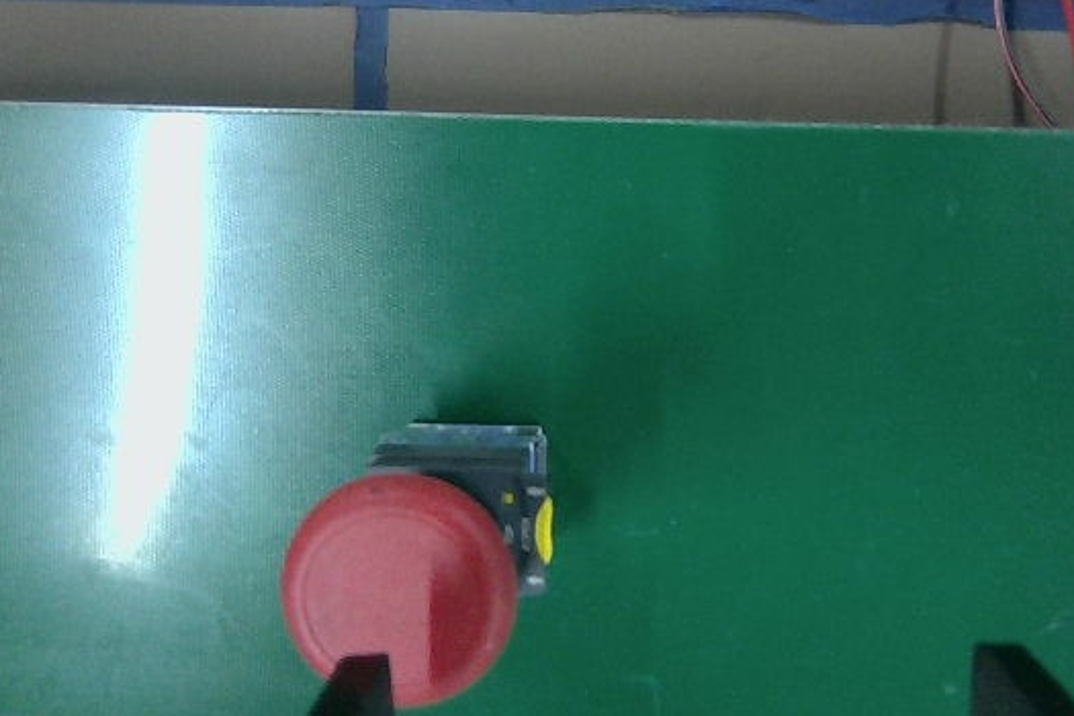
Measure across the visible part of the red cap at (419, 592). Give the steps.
Real span: about 4.1 cm
Edge pixels: (293, 540), (510, 630)
Apparent span = sqrt((510 - 293)^2 + (630 - 540)^2) = 235 px
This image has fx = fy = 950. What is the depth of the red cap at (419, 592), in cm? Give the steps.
Distance = focal length * real span / apparent span = 950 * 4.1 / 235 = 16.6 cm
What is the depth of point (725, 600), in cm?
22.4
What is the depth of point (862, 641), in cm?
22.4
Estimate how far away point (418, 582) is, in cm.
16.1
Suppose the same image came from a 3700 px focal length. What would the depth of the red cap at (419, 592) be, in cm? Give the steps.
Distance = focal length * real span / apparent span = 3700 * 4.1 / 235 = 64.6 cm
